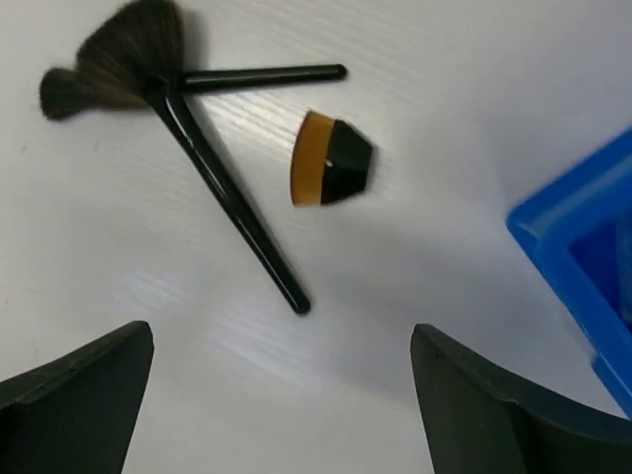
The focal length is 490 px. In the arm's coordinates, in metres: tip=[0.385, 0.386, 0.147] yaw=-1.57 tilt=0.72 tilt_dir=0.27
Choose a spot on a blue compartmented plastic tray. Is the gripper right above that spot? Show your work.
Blue compartmented plastic tray: at (563, 225)
Spot straight below the gripper: (341, 265)
Error right in the image ≈ 0.088 m
Error up in the image ≈ 0.031 m
Image right, in the arm's axes = (cos(yaw), sin(yaw)) = (cos(-1.57), sin(-1.57)) = (0.001, -1.000)
Image up, in the arm's axes = (-sin(yaw), cos(yaw)) = (1.000, 0.001)
Move = error right × image right + error up × image up = 0.088 × (0.001, -1.000) + 0.031 × (1.000, 0.001) = (0.031, -0.088) m
Goal = tip + move = (0.385, 0.386) + (0.031, -0.088) = (0.416, 0.298) m
Length of the move = √(0.031² + (-0.088)²) = 0.093 m
Lined up (within 0.02 m)? 0.093 ≥ 0.02, so no
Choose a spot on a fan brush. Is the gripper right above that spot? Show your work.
Fan brush: at (130, 63)
Spot straight below the gripper: (341, 265)
Error right in the image ≈ -0.106 m
Error up in the image ≈ 0.105 m
Image right, in the arm's axes = (cos(yaw), sin(yaw)) = (cos(-1.57), sin(-1.57)) = (0.001, -1.000)
Image up, in the arm's axes = (-sin(yaw), cos(yaw)) = (1.000, 0.001)
Move = error right × image right + error up × image up = -0.106 × (0.001, -1.000) + 0.105 × (1.000, 0.001) = (0.105, 0.106) m
Goal = tip + move = (0.385, 0.386) + (0.105, 0.106) = (0.490, 0.492) m
Length of the move = √(0.105² + 0.106²) = 0.149 m
Lined up (within 0.02 m)? 0.149 ≥ 0.02, so no
